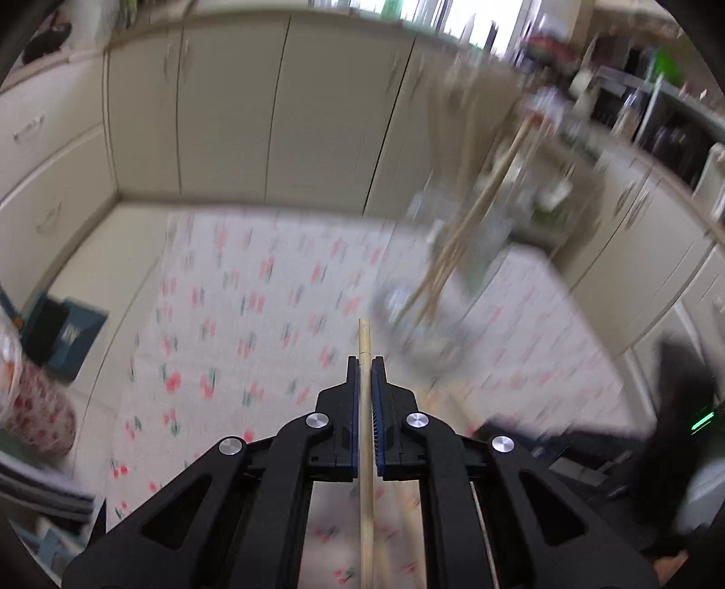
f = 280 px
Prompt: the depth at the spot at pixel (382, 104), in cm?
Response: 71.6

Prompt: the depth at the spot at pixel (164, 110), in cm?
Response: 63.6

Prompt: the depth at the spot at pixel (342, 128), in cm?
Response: 77.8

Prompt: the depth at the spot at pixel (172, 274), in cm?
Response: 20.8

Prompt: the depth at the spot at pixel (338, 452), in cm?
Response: 6.9

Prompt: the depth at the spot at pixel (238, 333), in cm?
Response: 19.3

